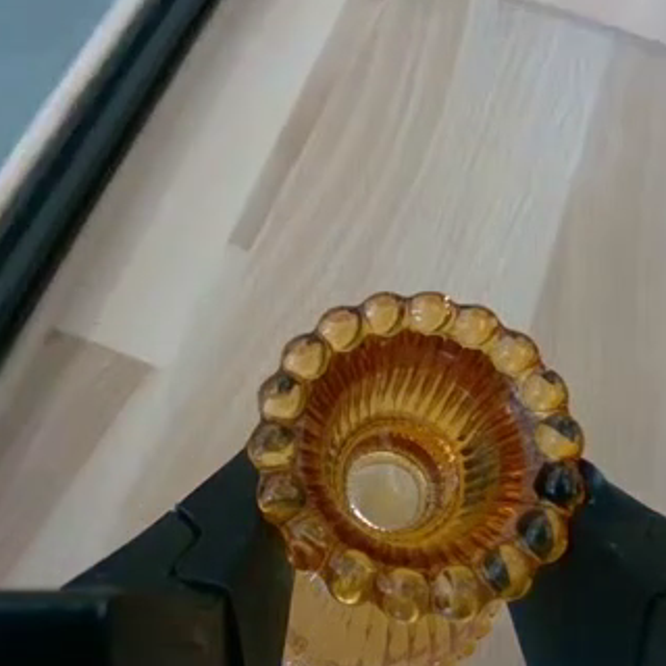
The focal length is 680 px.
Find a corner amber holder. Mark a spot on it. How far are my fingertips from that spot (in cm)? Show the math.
Where the fingertips would meet: pixel (394, 457), depth ~ 11.0 cm
Corner amber holder: pixel (417, 440), depth ~ 9.4 cm
Forward = object depth - fingertip depth = 9.4 - 11.0 = -1.6 cm
Right of the fingertips ~ 0.2 cm
Down from the fingertips ~ -0.5 cm
Distance = sqrt(forward**2 + right**2 + down**2) = sqrt((-1.6)**2 + 0.2**2 + (-0.5)**2) = 1.7 cm
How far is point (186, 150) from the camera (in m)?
0.27
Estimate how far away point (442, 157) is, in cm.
27.8
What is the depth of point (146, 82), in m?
0.27
